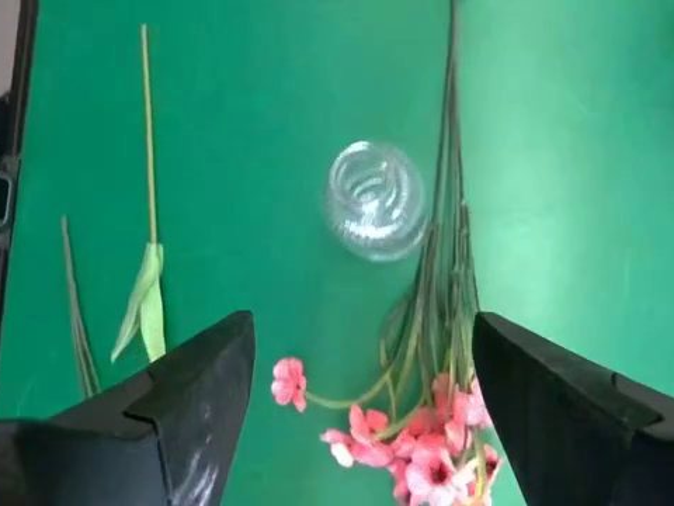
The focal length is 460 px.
[request] Depth of the surface at x=63, y=100 from the viewer?
[reply] 38.9 cm
[request] I'm trying to tell which is farther from the camera, the surface at x=91, y=253 or the surface at x=572, y=107.
[reply] The surface at x=91, y=253
[request] distance camera the surface at x=306, y=248
[reply] 34.2 cm
[request] Length of the straight line joining the surface at x=572, y=107 and the surface at x=243, y=345?
[reply] 31.1 cm
[request] In this image, which is closer: the surface at x=416, y=103 or the surface at x=243, y=345?
[reply] The surface at x=243, y=345
